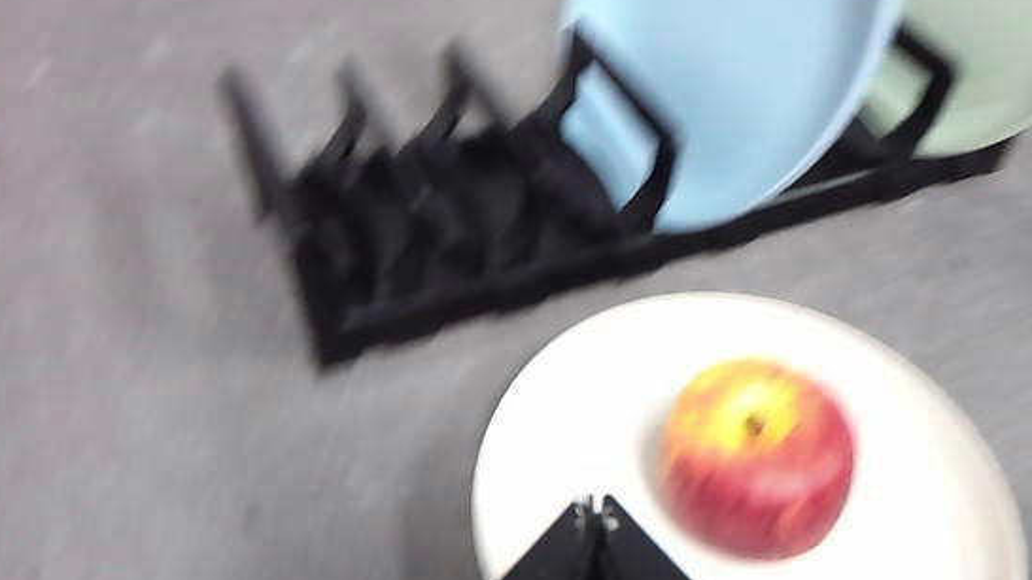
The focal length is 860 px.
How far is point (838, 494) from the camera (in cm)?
30.1
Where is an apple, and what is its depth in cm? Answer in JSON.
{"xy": [758, 443], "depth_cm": 30.2}
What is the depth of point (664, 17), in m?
0.450
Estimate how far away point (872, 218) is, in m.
0.470
